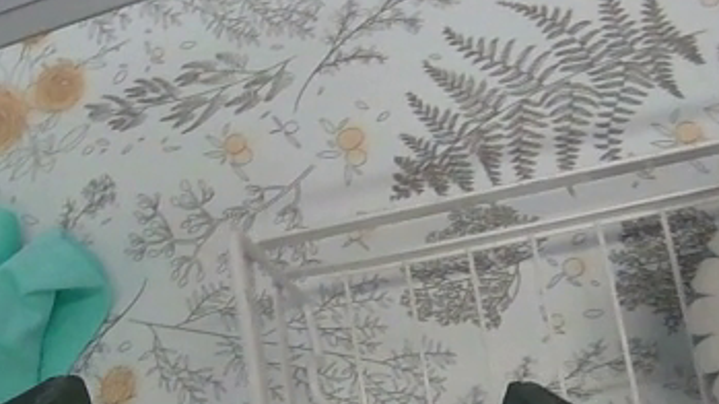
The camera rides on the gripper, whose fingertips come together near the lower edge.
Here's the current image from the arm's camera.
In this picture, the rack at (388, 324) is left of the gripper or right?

In the photo, the rack is found to the right of the gripper.

